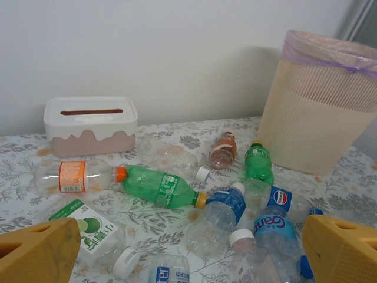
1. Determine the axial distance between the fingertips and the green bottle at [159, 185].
The approach depth from the fingertips to the green bottle at [159, 185] is about 27.4 centimetres.
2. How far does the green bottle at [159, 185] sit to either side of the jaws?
The lateral move that lines the hand up with the green bottle at [159, 185] is 5.2 centimetres to the left.
